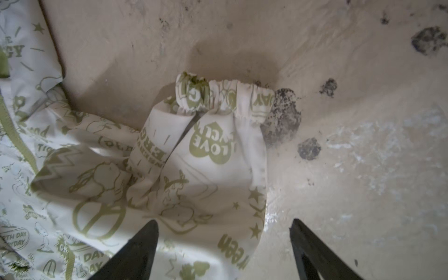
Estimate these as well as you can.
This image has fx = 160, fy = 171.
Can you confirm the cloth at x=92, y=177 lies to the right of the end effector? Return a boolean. False
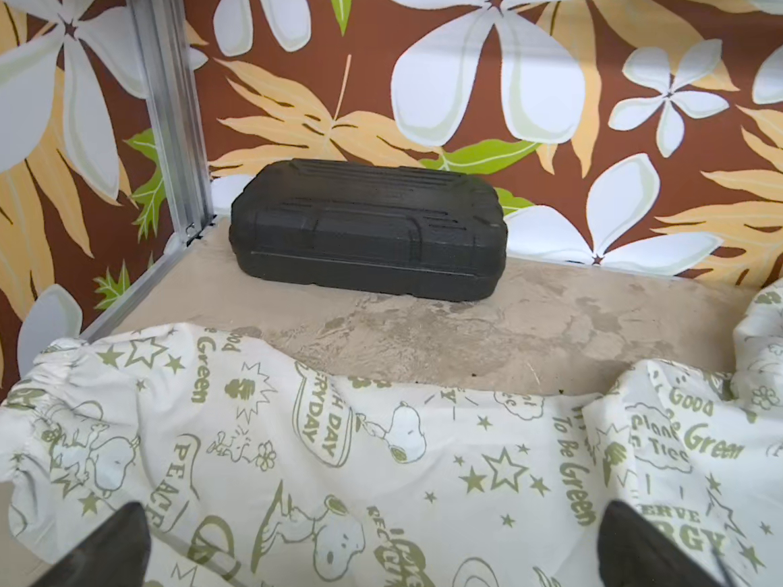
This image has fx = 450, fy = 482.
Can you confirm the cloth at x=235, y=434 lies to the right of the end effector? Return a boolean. False
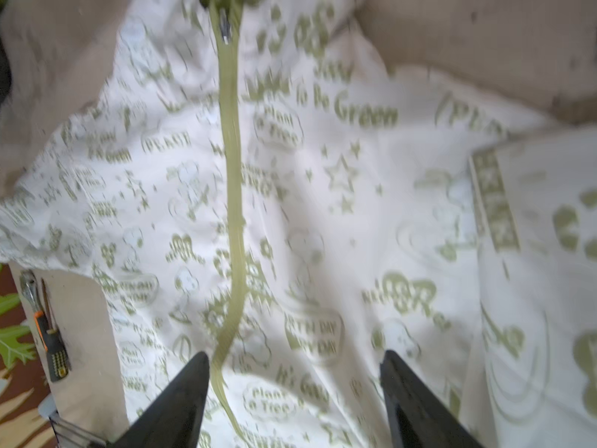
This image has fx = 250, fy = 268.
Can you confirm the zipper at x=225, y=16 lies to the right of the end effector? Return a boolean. False
